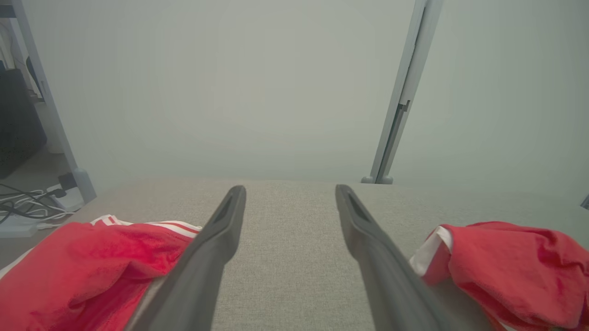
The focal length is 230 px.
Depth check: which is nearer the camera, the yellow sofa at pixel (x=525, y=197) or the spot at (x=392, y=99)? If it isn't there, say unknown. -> unknown
Distance of the garment at pixel (x=511, y=266) from the lens? If it isn't there, say unknown. -> ~8 inches
